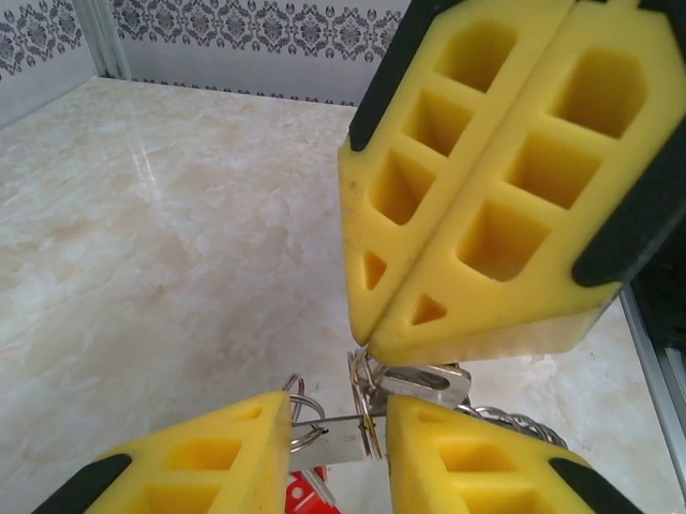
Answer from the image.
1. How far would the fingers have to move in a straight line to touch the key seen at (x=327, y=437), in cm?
1.6 cm
